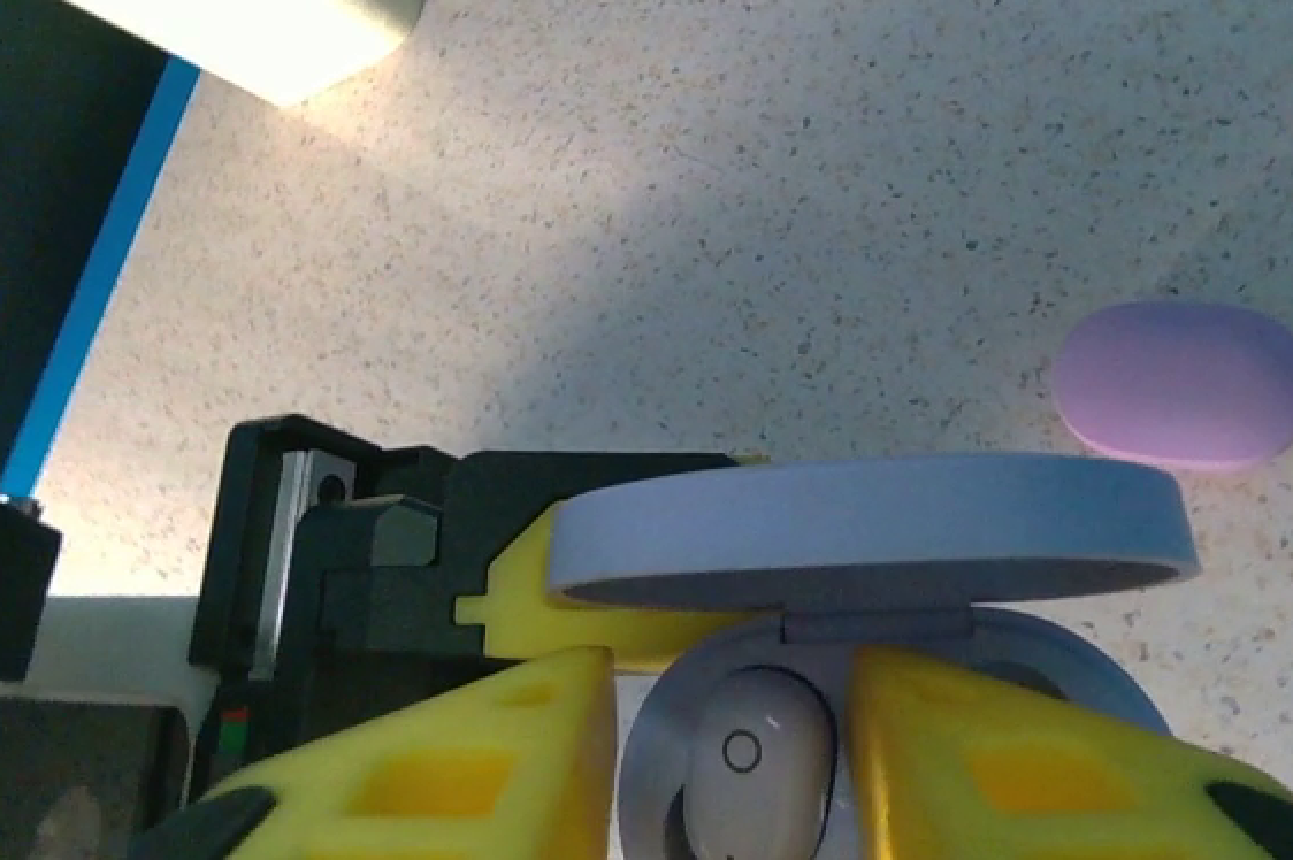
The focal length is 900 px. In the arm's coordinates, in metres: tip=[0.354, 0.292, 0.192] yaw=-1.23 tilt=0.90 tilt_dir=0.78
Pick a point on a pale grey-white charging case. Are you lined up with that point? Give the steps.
Pale grey-white charging case: at (866, 530)
Where the gripper would land if lowered vertically: (732, 693)
Error right in the image ≈ 0.023 m
Error up in the image ≈ 0.012 m
Image right, in the arm's axes = (cos(yaw), sin(yaw)) = (cos(-1.23), sin(-1.23)) = (0.334, -0.942)
Image up, in the arm's axes = (-sin(yaw), cos(yaw)) = (0.942, 0.334)
Move = error right * image right + error up * image up = 0.023 * (0.334, -0.942) + 0.012 * (0.942, 0.334) = (0.019, -0.018) m
Target = tip + move = (0.354, 0.292) + (0.019, -0.018) = (0.373, 0.274) m
Distance to move = sqrt(0.019^2 + (-0.018)^2) = 0.026 m
Lined up (within 0.02 m)? 0.026 >= 0.02, so no
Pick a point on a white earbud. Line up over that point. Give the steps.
White earbud: at (758, 787)
Where the gripper would land if lowered vertically: (732, 693)
Error right in the image ≈ 0.002 m
Error up in the image ≈ -0.009 m
Image right, in the arm's axes = (cos(yaw), sin(yaw)) = (cos(-1.23), sin(-1.23)) = (0.334, -0.942)
Image up, in the arm's axes = (-sin(yaw), cos(yaw)) = (0.942, 0.334)
Move = error right * image right + error up * image up = 0.002 * (0.334, -0.942) + (-0.009) * (0.942, 0.334) = (-0.008, -0.005) m
Target = tip + move = (0.354, 0.292) + (-0.008, -0.005) = (0.346, 0.287) m
Distance to move = sqrt((-0.008)^2 + (-0.005)^2) = 0.009 m
Lined up already (within 0.02 m)? 0.009 < 0.02, so yes
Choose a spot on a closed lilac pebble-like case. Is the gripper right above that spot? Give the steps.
Closed lilac pebble-like case: at (1181, 385)
Where the gripper would land if lowered vertically: (732, 693)
Error right in the image ≈ 0.045 m
Error up in the image ≈ 0.067 m
Image right, in the arm's axes = (cos(yaw), sin(yaw)) = (cos(-1.23), sin(-1.23)) = (0.334, -0.942)
Image up, in the arm's axes = (-sin(yaw), cos(yaw)) = (0.942, 0.334)
Move = error right * image right + error up * image up = 0.045 * (0.334, -0.942) + 0.067 * (0.942, 0.334) = (0.078, -0.020) m
Target = tip + move = (0.354, 0.292) + (0.078, -0.020) = (0.432, 0.272) m
Distance to move = sqrt(0.078^2 + (-0.020)^2) = 0.081 m
Lined up (within 0.02 m)? 0.081 >= 0.02, so no
